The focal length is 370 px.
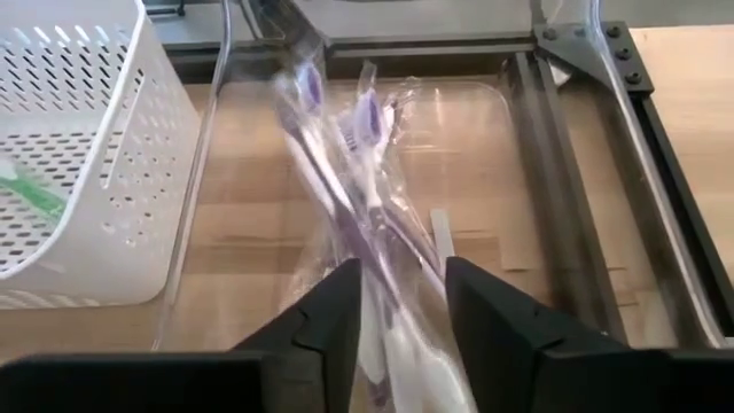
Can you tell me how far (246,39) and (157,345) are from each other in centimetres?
20.5

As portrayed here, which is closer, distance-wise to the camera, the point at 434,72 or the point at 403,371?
the point at 403,371

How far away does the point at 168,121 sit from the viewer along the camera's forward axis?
0.195 metres

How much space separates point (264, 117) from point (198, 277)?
4.40 inches

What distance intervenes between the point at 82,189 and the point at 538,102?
0.236m

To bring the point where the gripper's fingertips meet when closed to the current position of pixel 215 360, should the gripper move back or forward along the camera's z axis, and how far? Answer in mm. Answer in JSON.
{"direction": "back", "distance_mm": 75}

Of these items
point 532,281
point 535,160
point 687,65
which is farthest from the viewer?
point 687,65

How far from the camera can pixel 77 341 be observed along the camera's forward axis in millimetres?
192

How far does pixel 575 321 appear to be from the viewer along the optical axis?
65 millimetres

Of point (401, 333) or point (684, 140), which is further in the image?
point (684, 140)

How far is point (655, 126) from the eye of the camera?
0.709 ft

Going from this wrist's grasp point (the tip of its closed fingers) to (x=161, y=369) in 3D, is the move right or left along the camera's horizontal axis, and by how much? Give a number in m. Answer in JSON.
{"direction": "left", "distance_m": 0.030}

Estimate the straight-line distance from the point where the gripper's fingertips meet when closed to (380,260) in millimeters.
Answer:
70

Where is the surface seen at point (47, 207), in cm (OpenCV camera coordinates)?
(-19.3, 0.0, 21.6)

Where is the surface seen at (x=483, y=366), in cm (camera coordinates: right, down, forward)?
(2.3, 3.4, 7.9)

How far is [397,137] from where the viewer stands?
23.4 centimetres

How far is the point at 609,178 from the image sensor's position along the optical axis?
21.6cm

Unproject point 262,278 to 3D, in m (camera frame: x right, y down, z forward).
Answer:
(-0.062, 0.039, 0.203)

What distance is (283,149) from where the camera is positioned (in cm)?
23.9

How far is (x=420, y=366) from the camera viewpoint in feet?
0.522

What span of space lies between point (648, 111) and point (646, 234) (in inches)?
3.07

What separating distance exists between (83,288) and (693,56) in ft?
1.225

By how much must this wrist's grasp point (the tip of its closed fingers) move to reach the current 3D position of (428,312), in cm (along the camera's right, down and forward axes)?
(1.5, 3.1, 6.5)

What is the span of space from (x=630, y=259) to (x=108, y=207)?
0.249m

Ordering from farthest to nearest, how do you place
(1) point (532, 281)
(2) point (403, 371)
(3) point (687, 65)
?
(3) point (687, 65)
(1) point (532, 281)
(2) point (403, 371)

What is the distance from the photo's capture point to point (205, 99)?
25.9 cm
